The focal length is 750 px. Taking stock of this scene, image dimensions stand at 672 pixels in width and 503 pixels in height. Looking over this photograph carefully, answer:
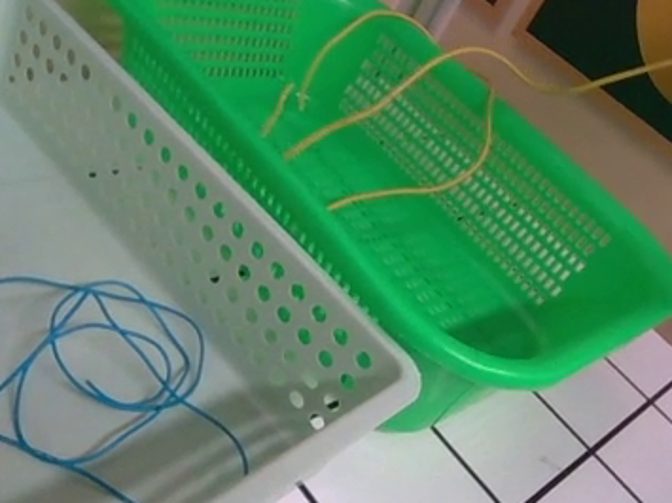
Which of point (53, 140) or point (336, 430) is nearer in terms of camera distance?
point (336, 430)

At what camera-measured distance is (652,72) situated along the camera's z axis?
2.149ft

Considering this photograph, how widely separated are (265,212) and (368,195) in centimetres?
20.9

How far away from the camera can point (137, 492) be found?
12.04 inches

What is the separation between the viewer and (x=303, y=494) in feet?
1.134

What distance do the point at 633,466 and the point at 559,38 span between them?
40.4cm

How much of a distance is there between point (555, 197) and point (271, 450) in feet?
0.947

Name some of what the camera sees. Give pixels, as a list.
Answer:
- blue cable (95, 369)

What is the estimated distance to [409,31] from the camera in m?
0.598

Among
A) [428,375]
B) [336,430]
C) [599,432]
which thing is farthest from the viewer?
[599,432]

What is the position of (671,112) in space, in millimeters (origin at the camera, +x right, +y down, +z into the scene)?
(284, -117, 649)

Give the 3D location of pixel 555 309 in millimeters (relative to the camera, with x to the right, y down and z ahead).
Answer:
(153, 41, 529)

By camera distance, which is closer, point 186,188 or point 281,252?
point 281,252

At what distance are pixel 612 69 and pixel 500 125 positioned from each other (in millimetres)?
188

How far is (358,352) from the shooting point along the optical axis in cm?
33.0

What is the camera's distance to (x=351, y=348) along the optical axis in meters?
0.332

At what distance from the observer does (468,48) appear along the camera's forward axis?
0.765m

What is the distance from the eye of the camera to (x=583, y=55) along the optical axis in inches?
27.25
